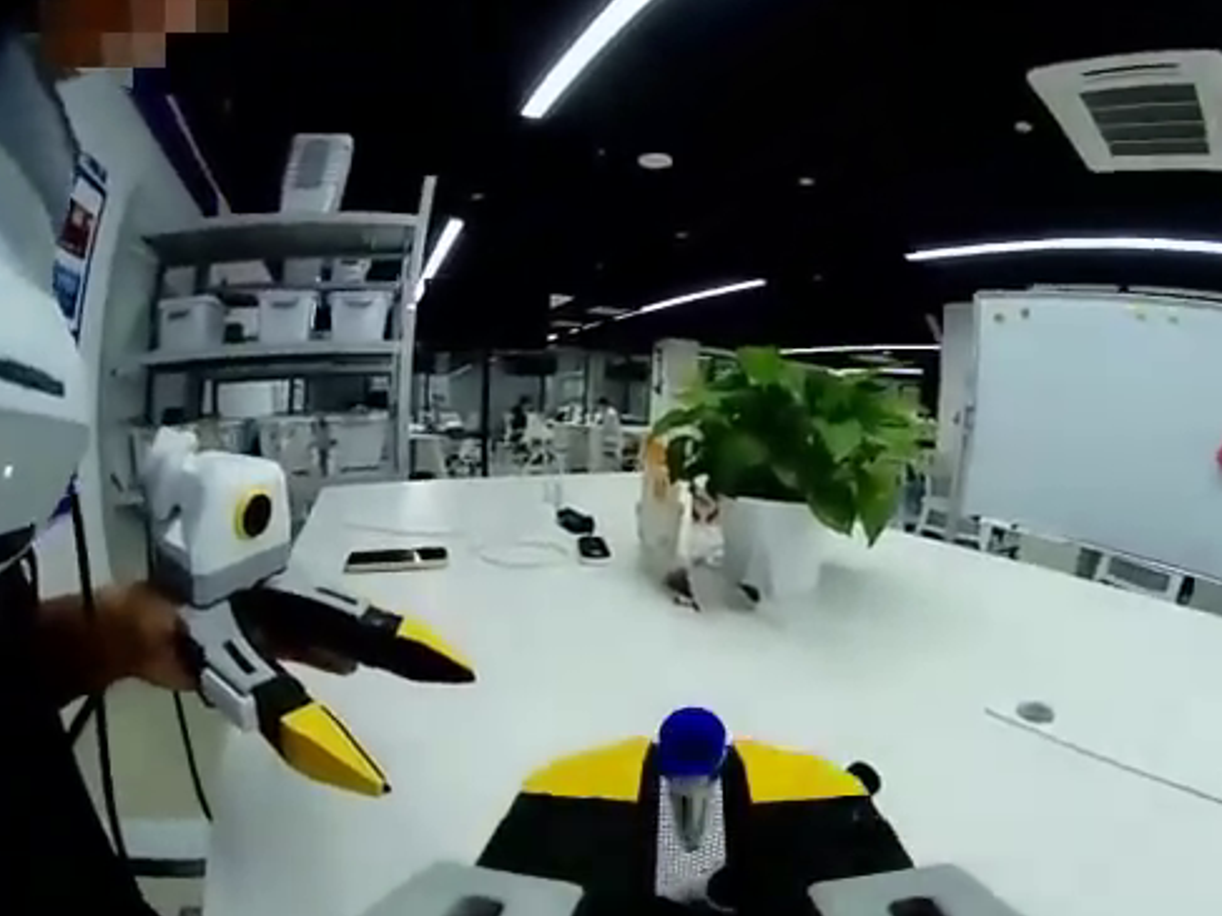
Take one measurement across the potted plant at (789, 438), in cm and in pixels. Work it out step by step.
True size ≈ 27.1 cm
Edge pixels: (733, 361), (854, 527)
Size in pixels = √((854 − 733)² + (527 − 361)²) = 205 px
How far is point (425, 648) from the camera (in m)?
0.267
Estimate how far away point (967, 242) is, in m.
3.585
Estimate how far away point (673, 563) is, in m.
0.792
